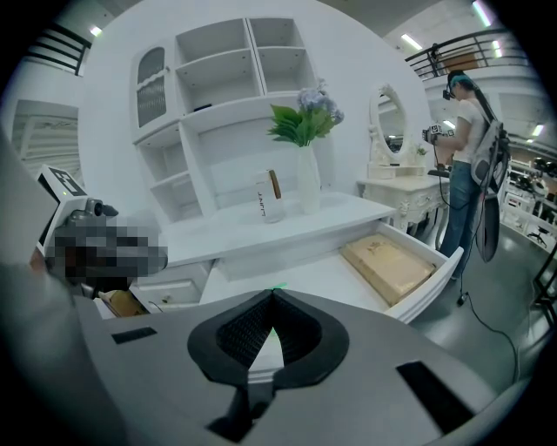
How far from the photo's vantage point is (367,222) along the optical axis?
38.5 centimetres

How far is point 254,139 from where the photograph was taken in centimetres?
73.2

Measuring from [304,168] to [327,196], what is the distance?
292 mm

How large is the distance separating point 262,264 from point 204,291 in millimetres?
185

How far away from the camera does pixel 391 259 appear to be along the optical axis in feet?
0.88

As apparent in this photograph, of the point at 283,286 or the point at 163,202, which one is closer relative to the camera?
the point at 283,286

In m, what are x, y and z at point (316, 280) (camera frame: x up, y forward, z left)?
(-0.150, 0.326, -0.104)

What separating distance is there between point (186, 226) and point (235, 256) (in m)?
0.38

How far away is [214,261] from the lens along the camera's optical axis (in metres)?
0.35

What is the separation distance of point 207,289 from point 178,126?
69.4 centimetres

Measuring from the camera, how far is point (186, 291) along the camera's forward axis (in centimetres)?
33.0

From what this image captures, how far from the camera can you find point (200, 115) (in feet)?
1.51

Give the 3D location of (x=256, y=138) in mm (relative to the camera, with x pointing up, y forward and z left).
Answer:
(523, 731, 129)

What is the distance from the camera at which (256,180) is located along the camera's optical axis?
368 millimetres

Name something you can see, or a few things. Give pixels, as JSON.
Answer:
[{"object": "person", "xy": [470, 147]}]

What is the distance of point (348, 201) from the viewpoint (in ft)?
1.57

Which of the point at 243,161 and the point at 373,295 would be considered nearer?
the point at 373,295

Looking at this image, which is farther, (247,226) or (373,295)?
(247,226)
